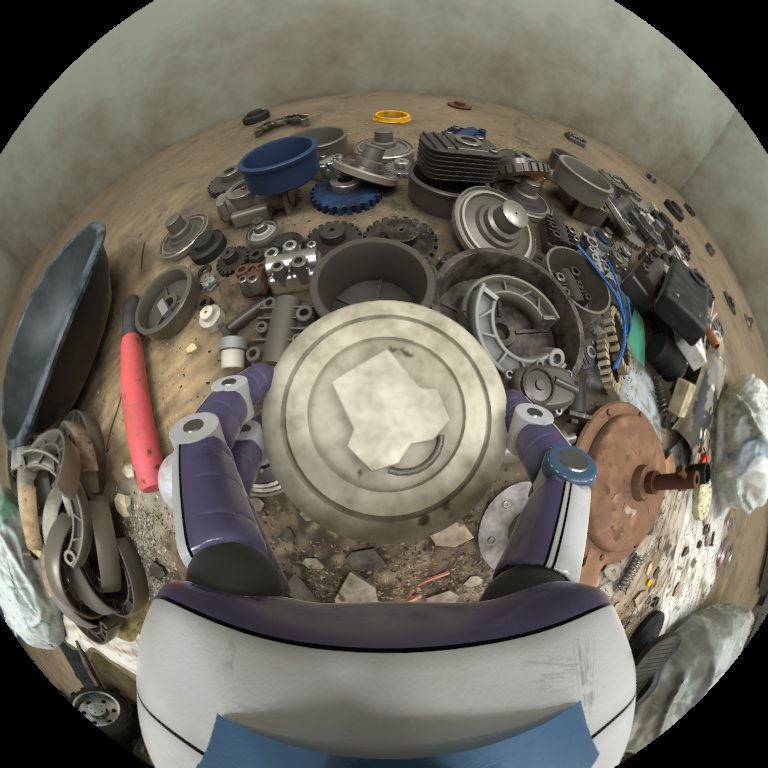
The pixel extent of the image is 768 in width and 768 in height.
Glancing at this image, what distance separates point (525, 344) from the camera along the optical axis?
0.254 metres

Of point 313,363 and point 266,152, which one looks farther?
point 266,152

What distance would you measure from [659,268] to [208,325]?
26.19 inches

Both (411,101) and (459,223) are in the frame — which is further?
(411,101)

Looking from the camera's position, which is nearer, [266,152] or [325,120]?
[266,152]

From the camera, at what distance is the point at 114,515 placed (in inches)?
7.55

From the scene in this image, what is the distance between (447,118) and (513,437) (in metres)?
0.831

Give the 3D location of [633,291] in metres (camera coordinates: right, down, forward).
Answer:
(0.384, -0.143, 0.271)

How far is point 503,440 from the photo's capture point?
112 millimetres

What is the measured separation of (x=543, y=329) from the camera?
25.5 cm

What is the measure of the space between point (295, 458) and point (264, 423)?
22mm

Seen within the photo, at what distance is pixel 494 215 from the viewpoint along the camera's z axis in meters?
0.245

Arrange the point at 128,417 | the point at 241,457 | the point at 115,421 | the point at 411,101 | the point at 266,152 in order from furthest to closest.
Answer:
the point at 411,101, the point at 266,152, the point at 115,421, the point at 128,417, the point at 241,457

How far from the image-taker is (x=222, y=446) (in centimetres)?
6.5

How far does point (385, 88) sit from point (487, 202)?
2.905 ft

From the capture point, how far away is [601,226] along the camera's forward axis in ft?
1.121

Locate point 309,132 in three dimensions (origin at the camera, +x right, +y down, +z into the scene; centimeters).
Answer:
(-14.7, -49.6, 35.2)

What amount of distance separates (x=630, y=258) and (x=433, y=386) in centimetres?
51.4

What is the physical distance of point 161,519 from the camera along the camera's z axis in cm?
19.8

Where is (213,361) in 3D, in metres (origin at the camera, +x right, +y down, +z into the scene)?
(-0.185, -0.024, 0.251)

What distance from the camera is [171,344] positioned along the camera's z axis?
0.258m

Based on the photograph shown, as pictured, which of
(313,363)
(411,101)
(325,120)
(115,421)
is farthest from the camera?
(411,101)

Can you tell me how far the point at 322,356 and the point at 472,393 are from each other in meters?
0.069
